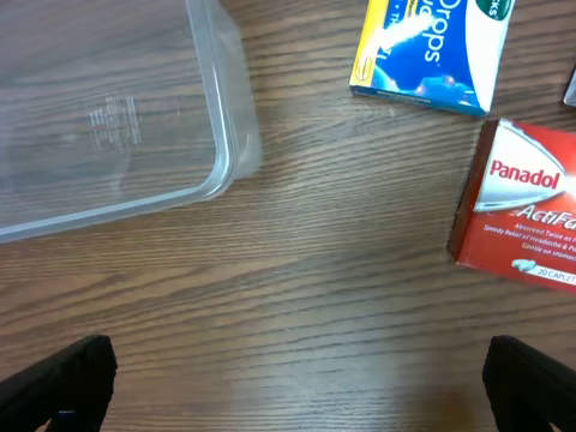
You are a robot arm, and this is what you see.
You're looking through the wrist camera. How would you move to aim straight at the blue box located at 430,53?
A. left: 7.5 cm and up: 6.3 cm
B. right: 7.5 cm and down: 6.3 cm
C. right: 7.5 cm and up: 6.3 cm
D. left: 7.5 cm and down: 6.3 cm

C.

Across and up/down, how far is the red box located at 546,173 from where the TCP is pointing?
A. right: 13.9 cm and up: 0.3 cm
B. left: 13.9 cm and up: 0.3 cm

A.

Distance the end effector must still advance to come level with the red box located at 546,173?
A. 2.6 cm
B. 13.3 cm
C. 7.7 cm
D. 4.5 cm

B.

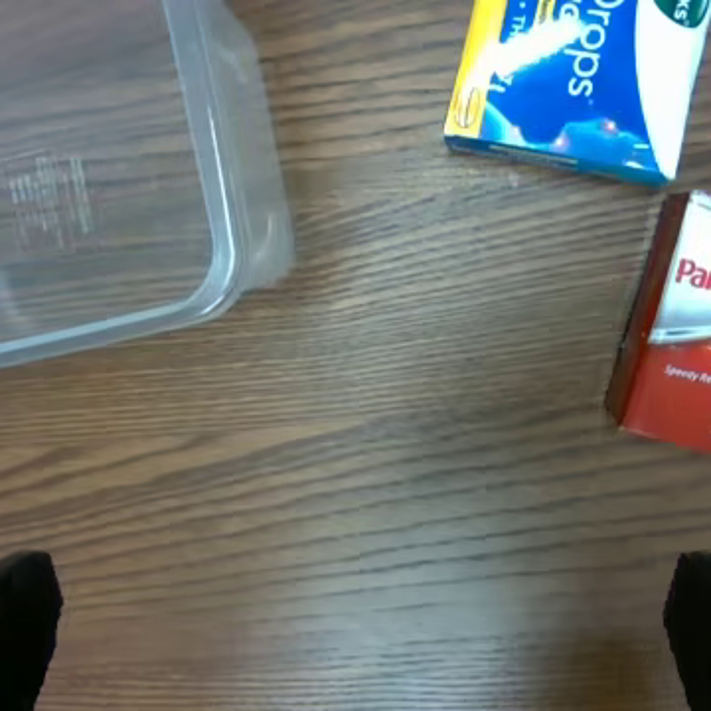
You're looking through the wrist camera. How would you move to aim straight at the blue box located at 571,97?
A. left: 7.3 cm and down: 6.0 cm
B. left: 7.3 cm and up: 6.0 cm
C. right: 7.3 cm and up: 6.0 cm
D. right: 7.3 cm and down: 6.0 cm

C.

Distance the end effector must still advance to come level with the blue box?
A. 61.6 cm
B. 16.3 cm
C. 39.6 cm
D. 25.4 cm

B.

